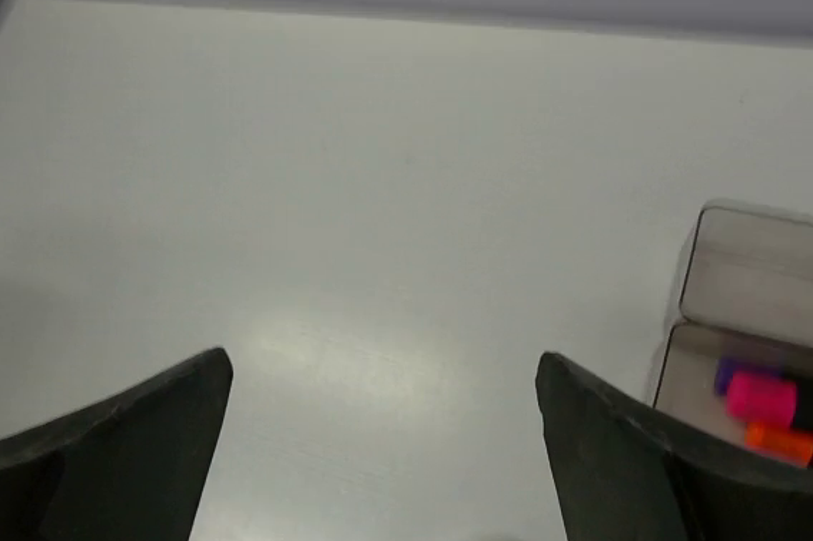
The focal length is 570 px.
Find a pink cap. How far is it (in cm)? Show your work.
Position in the image: (756, 397)
Opposite edges: (757, 421), (766, 375)
Apparent size = sqrt((766 - 757)**2 + (421 - 375)**2) = 47 px
Real size ~ 2.8 cm
Depth = focal length * real size / apparent size = 570 * 2.8 / 47 = 34.0 cm
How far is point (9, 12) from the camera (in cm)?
65.4
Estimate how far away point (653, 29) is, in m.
0.445
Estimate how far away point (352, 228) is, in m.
0.461
